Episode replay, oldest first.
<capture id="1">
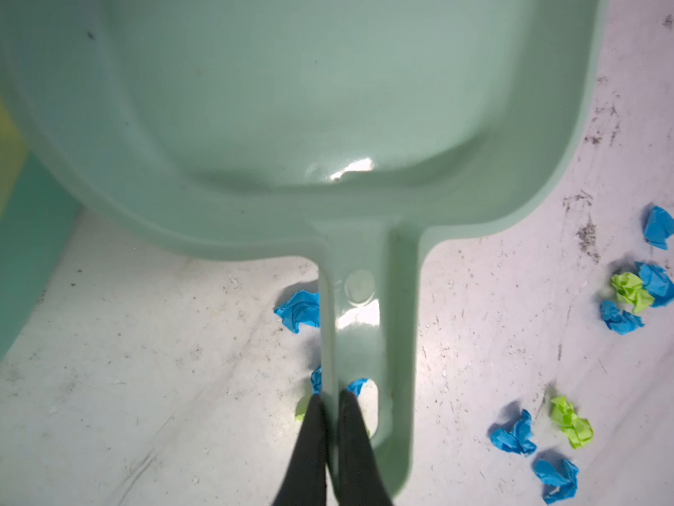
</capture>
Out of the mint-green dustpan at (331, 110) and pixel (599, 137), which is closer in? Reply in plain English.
The nearer to the camera, of the mint-green dustpan at (331, 110) and pixel (599, 137), is the mint-green dustpan at (331, 110).
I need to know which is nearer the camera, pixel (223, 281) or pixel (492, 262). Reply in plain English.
Comparing pixel (223, 281) and pixel (492, 262), the smaller distance from the camera belongs to pixel (223, 281).
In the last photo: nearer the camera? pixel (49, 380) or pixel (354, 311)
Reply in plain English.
Looking at pixel (49, 380) and pixel (354, 311), what sits nearer the lens is pixel (354, 311).
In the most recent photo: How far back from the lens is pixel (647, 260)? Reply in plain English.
In camera coordinates, pixel (647, 260) has a depth of 204 mm.
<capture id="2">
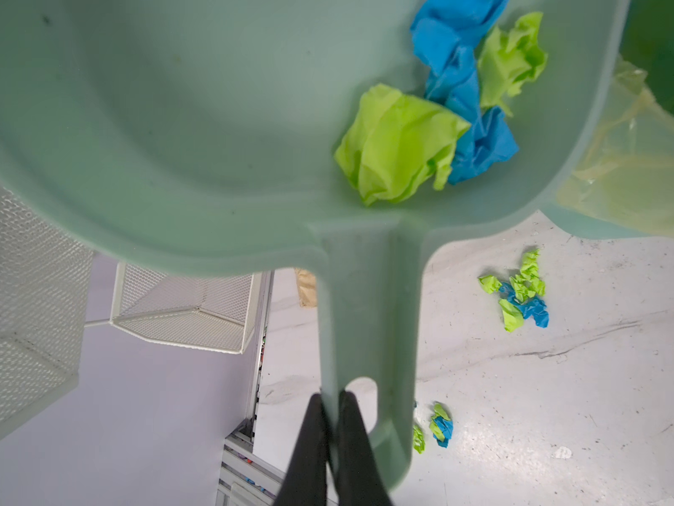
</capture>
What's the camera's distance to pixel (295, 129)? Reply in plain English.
Along the camera's viewing axis, pixel (295, 129) is 83 mm out.
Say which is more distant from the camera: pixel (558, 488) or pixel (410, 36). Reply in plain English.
Comparing pixel (558, 488) with pixel (410, 36), the object at greater depth is pixel (558, 488).
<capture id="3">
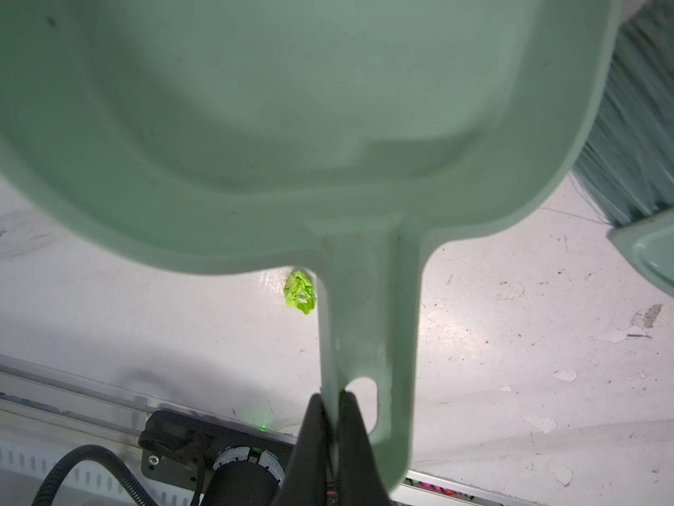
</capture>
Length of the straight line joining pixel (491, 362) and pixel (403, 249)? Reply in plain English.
Pixel (491, 362) and pixel (403, 249) are 202 mm apart.
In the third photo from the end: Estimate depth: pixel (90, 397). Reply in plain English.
Pixel (90, 397) sits 153 mm from the camera.
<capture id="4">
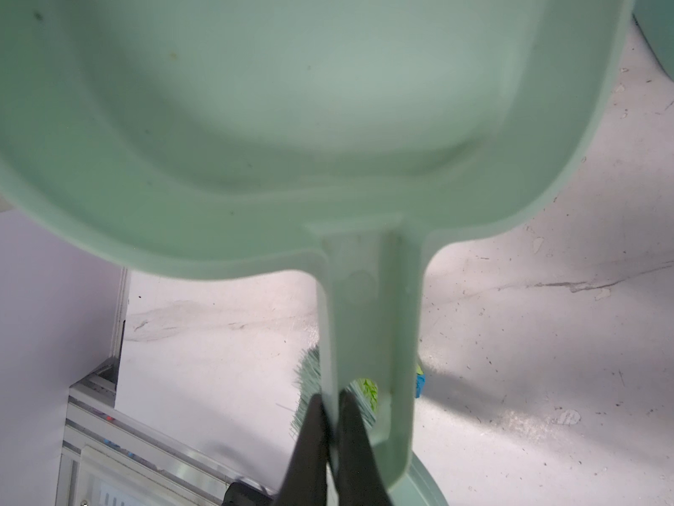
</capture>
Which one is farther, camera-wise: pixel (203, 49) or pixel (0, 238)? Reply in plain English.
When pixel (203, 49) and pixel (0, 238) are compared by camera distance, the farther is pixel (0, 238).
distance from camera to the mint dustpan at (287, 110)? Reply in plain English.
The distance from the camera to the mint dustpan at (287, 110) is 85 mm.
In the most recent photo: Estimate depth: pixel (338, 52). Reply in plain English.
Pixel (338, 52) is at a depth of 84 mm.
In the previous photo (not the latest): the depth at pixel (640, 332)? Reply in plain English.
Pixel (640, 332) lies at roughly 215 mm from the camera.
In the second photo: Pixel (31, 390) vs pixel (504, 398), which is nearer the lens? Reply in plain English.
Between pixel (504, 398) and pixel (31, 390), the nearer to the camera turns out to be pixel (31, 390).
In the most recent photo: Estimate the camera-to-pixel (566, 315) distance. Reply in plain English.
Along the camera's viewing axis, pixel (566, 315) is 214 mm out.
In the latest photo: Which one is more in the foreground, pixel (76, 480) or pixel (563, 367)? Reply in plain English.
The nearer to the camera, of pixel (76, 480) and pixel (563, 367), is pixel (563, 367).
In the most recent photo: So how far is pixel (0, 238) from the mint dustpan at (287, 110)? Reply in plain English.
The vector from pixel (0, 238) to the mint dustpan at (287, 110) has a length of 304 mm.
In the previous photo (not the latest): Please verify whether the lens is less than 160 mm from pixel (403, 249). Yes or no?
Yes
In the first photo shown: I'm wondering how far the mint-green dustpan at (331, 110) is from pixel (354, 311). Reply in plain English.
distance from pixel (354, 311) to the mint-green dustpan at (331, 110) is roughly 61 mm
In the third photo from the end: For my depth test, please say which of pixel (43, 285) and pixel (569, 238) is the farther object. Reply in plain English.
Comparing how far pixel (43, 285) and pixel (569, 238) are from the camera, the farther is pixel (569, 238).
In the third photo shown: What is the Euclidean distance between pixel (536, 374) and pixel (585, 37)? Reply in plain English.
Between pixel (536, 374) and pixel (585, 37), the distance is 227 mm.
